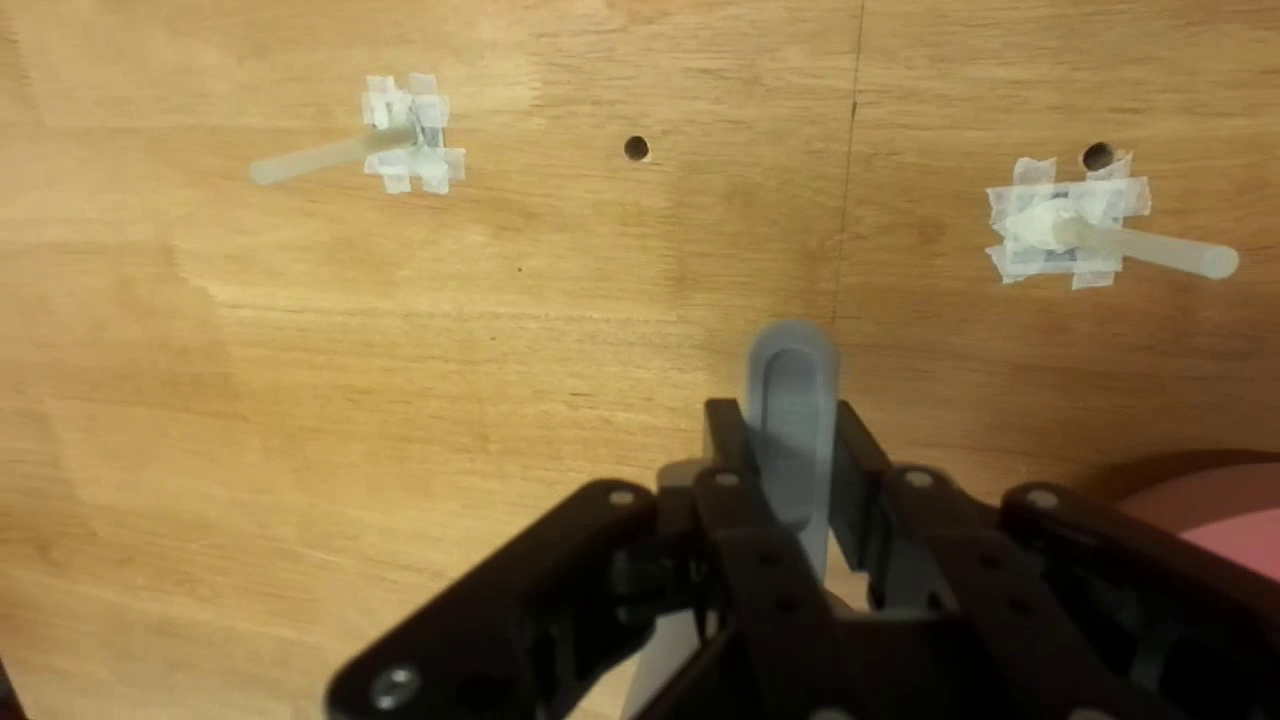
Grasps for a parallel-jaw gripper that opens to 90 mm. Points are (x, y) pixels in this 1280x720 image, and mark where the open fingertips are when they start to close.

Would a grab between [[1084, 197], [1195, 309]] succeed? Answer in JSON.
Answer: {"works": true}

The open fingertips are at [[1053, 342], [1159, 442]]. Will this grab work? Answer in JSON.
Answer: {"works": false, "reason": "misses"}

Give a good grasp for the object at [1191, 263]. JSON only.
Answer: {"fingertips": [[1075, 211], [1238, 288]]}

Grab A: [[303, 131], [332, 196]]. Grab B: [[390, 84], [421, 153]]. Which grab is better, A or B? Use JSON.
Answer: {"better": "A", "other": "misses"}

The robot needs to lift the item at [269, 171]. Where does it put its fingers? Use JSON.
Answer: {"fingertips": [[302, 115], [318, 203]]}

